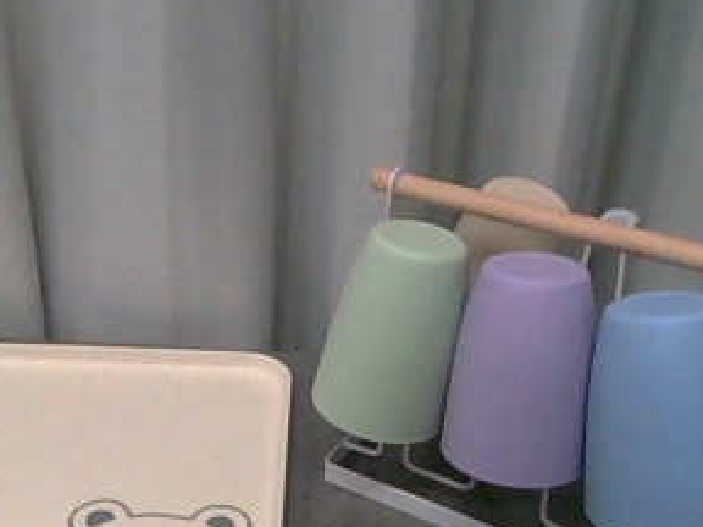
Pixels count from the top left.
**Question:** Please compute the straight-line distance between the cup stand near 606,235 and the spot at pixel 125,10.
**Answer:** Approximately 33.0 centimetres

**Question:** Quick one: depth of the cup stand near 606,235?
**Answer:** Approximately 51.0 centimetres

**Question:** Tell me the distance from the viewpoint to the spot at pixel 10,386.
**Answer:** Approximately 66.9 centimetres

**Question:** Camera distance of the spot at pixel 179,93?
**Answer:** Approximately 64.7 centimetres

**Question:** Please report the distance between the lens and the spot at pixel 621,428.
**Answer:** Approximately 47.2 centimetres

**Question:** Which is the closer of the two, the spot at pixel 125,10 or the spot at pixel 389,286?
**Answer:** The spot at pixel 389,286

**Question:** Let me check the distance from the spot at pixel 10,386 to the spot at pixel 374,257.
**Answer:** Approximately 30.6 centimetres

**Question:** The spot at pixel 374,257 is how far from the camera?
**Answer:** Approximately 52.3 centimetres

